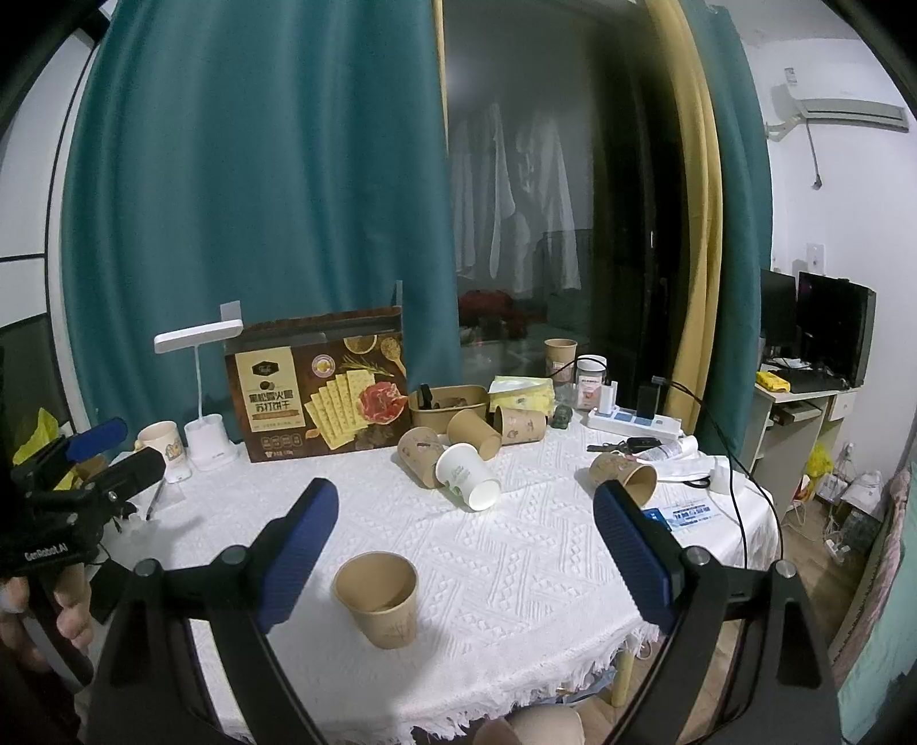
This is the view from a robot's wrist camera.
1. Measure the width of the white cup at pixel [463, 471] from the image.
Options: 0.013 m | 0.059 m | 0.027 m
0.059 m
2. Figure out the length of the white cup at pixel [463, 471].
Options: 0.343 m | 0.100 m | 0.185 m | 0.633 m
0.100 m
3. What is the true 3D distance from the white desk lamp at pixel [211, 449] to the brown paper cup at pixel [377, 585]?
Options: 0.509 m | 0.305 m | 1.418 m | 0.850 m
0.509 m
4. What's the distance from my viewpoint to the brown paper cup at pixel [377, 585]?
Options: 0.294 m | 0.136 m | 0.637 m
0.294 m
